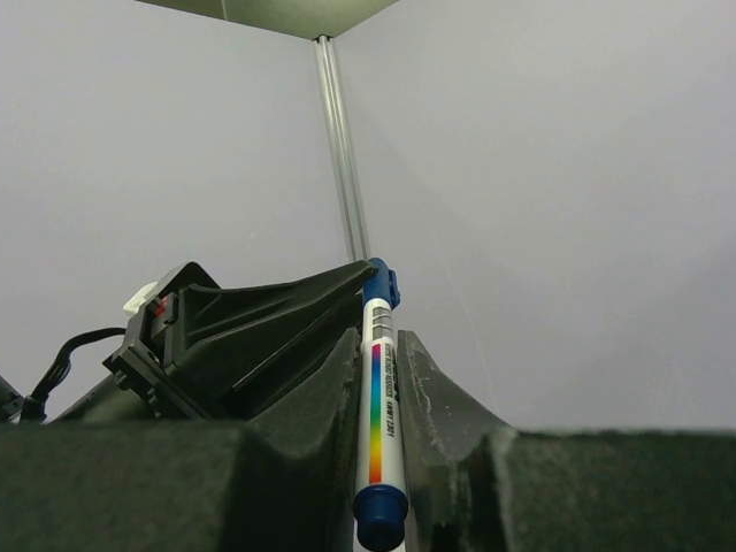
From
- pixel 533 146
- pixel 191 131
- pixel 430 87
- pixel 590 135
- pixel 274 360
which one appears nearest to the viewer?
pixel 274 360

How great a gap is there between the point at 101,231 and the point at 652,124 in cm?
71.5

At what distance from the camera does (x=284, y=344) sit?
0.637ft

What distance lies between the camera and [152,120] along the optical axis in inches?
28.68

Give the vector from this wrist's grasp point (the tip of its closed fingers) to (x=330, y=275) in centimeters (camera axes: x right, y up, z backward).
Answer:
(-2.0, 2.0, -6.0)

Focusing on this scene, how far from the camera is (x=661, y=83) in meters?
0.60

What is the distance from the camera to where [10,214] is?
58.8 cm

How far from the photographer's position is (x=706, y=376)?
593mm

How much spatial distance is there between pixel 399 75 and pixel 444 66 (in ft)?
0.31

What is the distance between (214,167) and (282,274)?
0.656 ft

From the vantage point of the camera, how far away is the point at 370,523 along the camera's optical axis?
85 mm

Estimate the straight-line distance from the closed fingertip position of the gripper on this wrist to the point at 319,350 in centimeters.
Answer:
6.1

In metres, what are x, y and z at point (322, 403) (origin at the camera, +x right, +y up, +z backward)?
(-0.008, -0.023, -0.089)

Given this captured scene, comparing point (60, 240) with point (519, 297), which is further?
point (519, 297)

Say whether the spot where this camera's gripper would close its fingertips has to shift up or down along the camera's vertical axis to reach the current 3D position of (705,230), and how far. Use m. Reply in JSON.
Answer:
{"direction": "up", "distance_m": 0.075}

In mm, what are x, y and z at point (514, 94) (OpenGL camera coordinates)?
(217, 268, -730)

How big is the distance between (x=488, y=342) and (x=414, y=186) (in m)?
0.29

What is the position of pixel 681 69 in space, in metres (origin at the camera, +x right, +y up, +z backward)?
(0.377, 0.249, -0.584)

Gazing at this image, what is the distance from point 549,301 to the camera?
72.3 cm

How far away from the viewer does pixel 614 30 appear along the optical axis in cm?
62.9

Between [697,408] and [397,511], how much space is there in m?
0.67

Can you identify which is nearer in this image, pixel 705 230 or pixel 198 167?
pixel 705 230

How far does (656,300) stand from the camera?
624mm

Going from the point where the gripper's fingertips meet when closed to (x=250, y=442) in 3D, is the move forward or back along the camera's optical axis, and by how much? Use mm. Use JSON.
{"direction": "back", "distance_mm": 111}

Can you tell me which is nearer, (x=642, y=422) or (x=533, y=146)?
(x=642, y=422)

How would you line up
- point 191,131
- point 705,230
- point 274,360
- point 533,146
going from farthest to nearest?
point 191,131 → point 533,146 → point 705,230 → point 274,360

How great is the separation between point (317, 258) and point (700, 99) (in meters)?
0.61
